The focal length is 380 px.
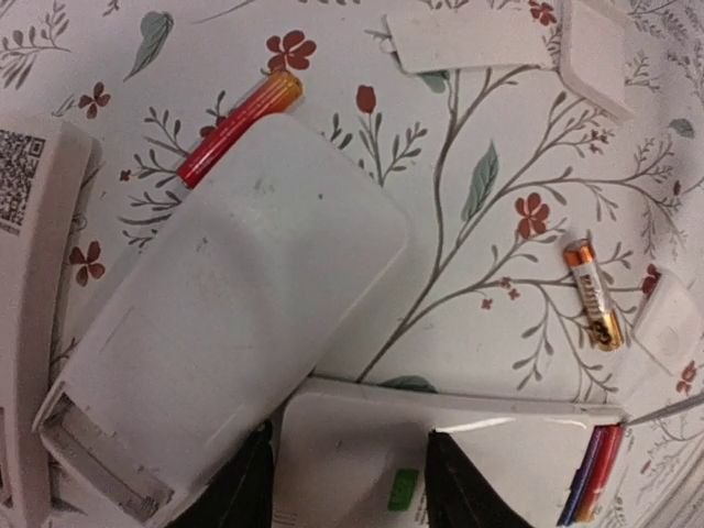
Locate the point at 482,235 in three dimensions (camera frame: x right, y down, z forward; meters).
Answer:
(0.042, -0.007, 0.114)

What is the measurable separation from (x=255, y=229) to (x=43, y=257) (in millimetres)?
67

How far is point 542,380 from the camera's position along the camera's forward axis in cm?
11.7

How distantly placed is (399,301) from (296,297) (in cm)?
3.5

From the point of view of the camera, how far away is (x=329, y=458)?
0.09 metres

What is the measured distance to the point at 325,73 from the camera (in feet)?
0.35

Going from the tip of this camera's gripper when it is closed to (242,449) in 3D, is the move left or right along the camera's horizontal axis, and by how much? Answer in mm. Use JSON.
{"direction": "left", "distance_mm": 26}

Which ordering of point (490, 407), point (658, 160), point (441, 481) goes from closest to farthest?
point (441, 481) < point (490, 407) < point (658, 160)

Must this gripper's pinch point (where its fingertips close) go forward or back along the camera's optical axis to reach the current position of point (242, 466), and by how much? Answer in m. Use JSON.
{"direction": "back", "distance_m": 0.021}

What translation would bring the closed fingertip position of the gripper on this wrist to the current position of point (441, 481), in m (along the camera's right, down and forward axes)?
(0.021, 0.000, -0.018)

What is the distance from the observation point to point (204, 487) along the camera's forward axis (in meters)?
0.09

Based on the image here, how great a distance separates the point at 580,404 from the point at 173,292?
0.14m

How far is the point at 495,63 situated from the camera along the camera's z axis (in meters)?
0.11

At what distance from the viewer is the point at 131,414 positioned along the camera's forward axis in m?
0.09

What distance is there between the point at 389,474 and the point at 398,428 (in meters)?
0.01

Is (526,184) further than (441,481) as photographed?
Yes

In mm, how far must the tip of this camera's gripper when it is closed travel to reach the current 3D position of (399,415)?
17

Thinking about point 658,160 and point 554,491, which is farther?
point 658,160

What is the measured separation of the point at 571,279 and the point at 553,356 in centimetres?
2.8

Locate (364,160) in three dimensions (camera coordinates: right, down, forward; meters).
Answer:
(0.005, -0.030, 0.109)

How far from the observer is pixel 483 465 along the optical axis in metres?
0.10

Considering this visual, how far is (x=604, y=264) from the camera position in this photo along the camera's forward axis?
12.0 cm

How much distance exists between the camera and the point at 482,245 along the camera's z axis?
4.47 inches

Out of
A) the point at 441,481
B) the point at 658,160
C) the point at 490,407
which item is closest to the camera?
the point at 441,481

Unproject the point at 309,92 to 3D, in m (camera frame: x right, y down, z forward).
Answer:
(-0.012, -0.051, 0.107)

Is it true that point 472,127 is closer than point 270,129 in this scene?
No

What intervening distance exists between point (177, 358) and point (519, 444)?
103 mm
